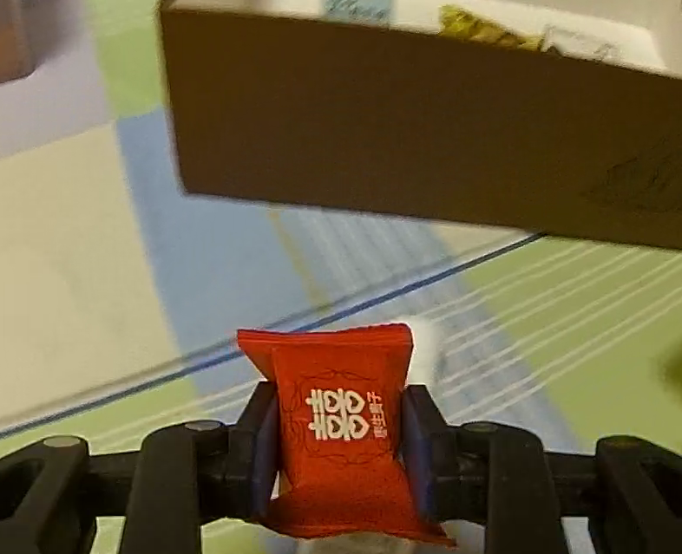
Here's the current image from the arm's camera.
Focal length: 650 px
Depth estimate for point [412, 275], please. Roughly is fine.
323 mm
Depth to point [225, 100], please. Roughly is fine.
282 mm
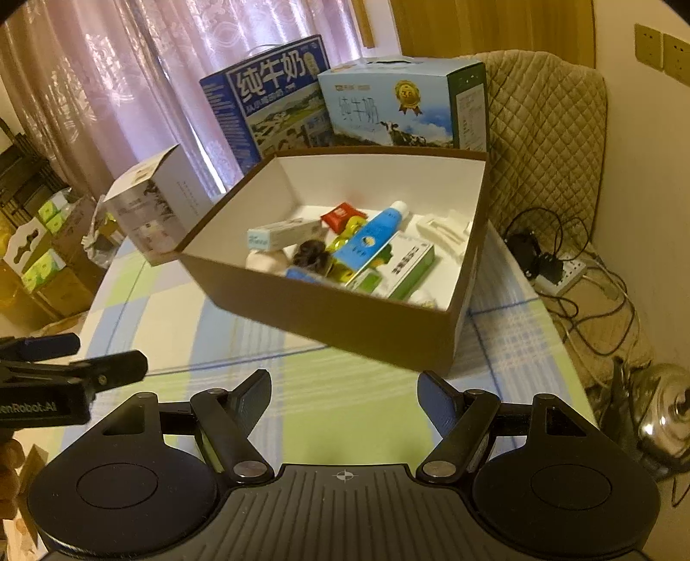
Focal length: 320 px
Depth estimate for point [356, 226], please. Roughly is fine.
454 mm
Depth to point [613, 313], please. Roughly is fine.
589 mm
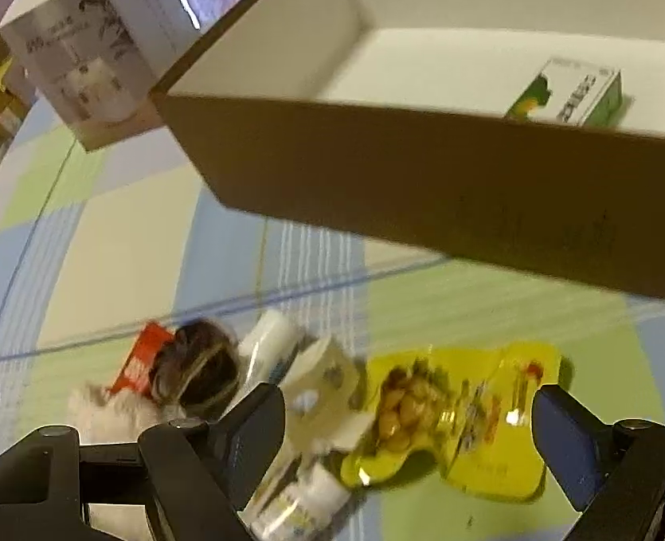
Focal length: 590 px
Depth estimate for point [306, 29], please. Roughly is fine.
497 mm
Depth to point [306, 106], please. Roughly is fine.
303 mm
